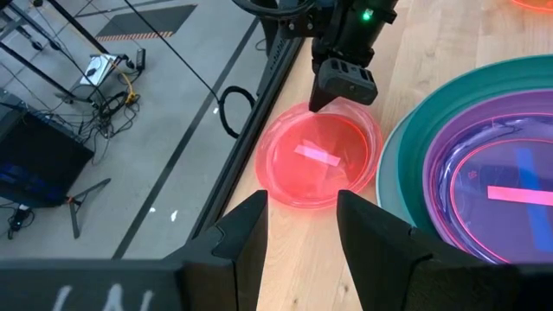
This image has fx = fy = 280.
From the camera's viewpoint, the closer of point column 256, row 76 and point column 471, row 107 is point column 471, row 107.
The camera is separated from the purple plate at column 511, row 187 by 236 mm.
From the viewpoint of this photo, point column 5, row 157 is 1738 mm away.
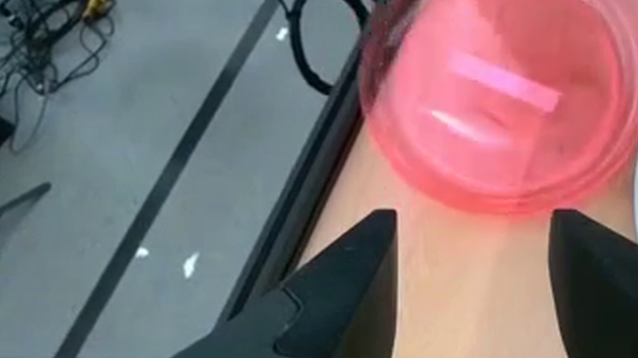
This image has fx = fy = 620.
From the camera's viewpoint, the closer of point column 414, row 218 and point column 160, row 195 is point column 414, row 218.
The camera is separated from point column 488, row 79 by 364 mm.
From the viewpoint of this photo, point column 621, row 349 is 75 mm away.
